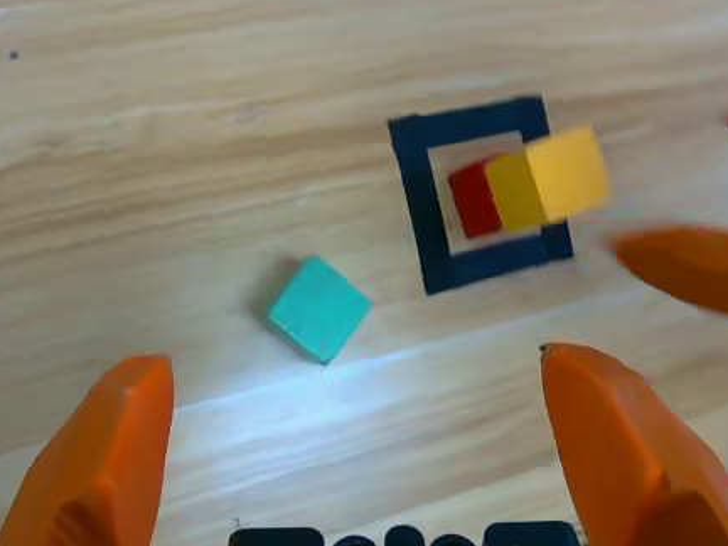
With fingers that open to 2.3 centimeters, is the yellow cube at column 553, row 179 too wide for the gripper to close around it? Answer yes or no.
Answer:
yes
If the green cube at column 317, row 310 is your reference, is the yellow cube at column 553, row 179 up or down in this image?
Answer:
up
in this photo, which way does the yellow cube at column 553, row 179 have to slide to end up at the green cube at column 317, row 310: right or left?
Answer:
left
At a 5.4 centimeters opening, is the green cube at column 317, row 310 narrow enough for the gripper fingers? Answer yes or no.
Answer:
yes
